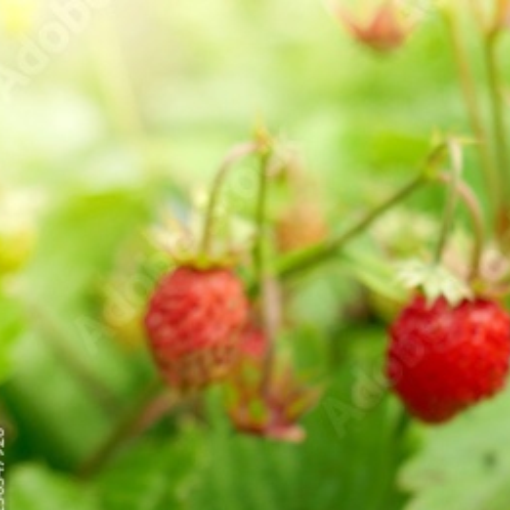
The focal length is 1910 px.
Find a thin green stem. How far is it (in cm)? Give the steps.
Pixel: (264, 264)
Endpoints: (260, 129), (268, 397)
Size in the image = √((268 - 260)² + (397 - 129)²) = 268 px
Physical size ≈ 2.6 cm
Distance = focal length · physical size / size in the image = 1910 · 2.6 / 268 = 18.5 cm
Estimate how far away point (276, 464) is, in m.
0.213
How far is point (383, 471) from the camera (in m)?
0.210
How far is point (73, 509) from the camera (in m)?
0.201
